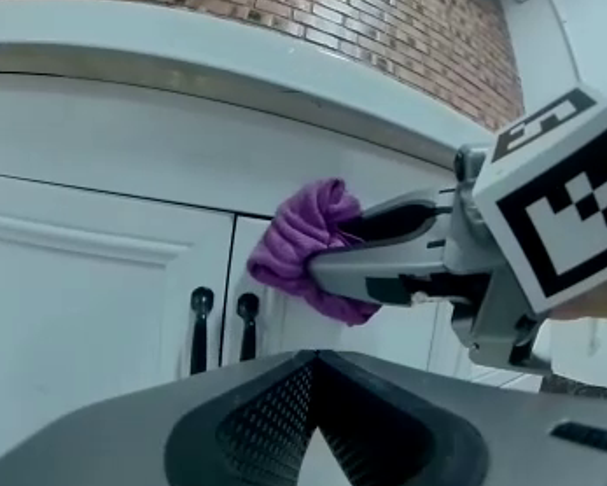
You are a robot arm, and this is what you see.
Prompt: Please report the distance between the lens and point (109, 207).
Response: 7.1 inches

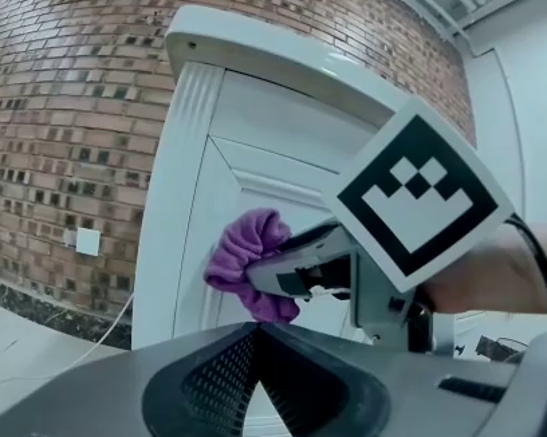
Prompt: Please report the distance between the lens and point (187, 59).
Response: 7.7 inches

